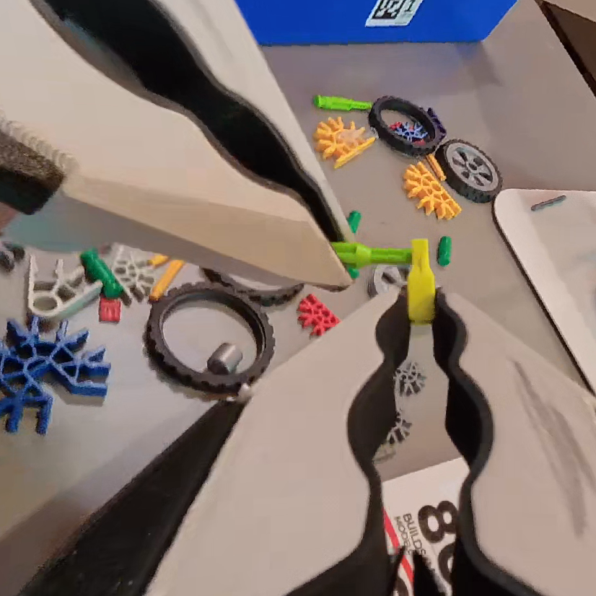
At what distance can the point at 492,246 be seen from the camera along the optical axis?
1.071 feet

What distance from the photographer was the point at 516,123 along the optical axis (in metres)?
0.419

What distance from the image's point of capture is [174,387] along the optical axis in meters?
0.215

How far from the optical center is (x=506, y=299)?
0.305m

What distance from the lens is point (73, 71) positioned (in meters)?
0.103

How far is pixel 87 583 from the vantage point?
0.072 metres

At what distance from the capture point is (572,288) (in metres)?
0.326

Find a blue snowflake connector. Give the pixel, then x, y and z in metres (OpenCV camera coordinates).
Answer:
[34, 368], at (-0.076, 0.023, 0.202)
